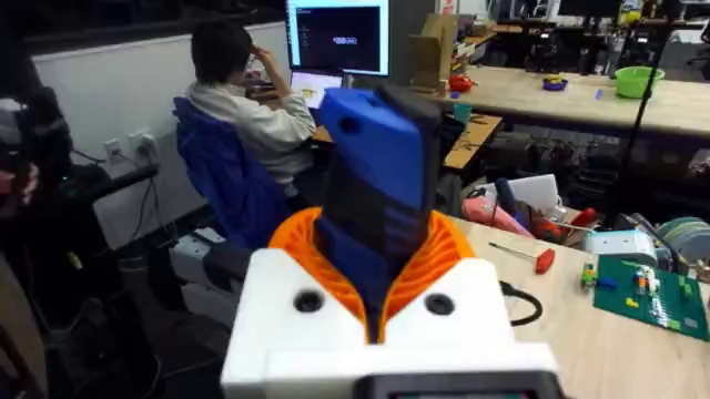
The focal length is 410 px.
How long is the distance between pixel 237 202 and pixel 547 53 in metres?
2.295

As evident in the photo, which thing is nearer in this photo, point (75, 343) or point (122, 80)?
point (75, 343)

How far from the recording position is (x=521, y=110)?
2.097m

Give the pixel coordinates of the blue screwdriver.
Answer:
[371, 177]

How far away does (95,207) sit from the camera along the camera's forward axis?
6.806 ft

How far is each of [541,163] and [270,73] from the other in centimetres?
206.7

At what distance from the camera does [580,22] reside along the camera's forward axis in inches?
192.60

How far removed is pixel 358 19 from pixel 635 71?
158.6 cm

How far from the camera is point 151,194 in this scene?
2.311m

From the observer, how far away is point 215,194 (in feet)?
5.237

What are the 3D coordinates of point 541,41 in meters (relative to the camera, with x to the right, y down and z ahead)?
(1.225, -1.026, 2.730)

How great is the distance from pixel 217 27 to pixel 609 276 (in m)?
1.486

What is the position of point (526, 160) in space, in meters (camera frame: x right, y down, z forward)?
(1.165, -0.234, 2.841)

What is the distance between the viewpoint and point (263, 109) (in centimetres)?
159.9

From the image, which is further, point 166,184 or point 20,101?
point 166,184

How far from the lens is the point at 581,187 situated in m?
2.439

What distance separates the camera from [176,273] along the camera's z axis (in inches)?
21.76

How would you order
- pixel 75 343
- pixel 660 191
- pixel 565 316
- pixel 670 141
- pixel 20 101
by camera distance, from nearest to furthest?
pixel 565 316 < pixel 20 101 < pixel 75 343 < pixel 670 141 < pixel 660 191
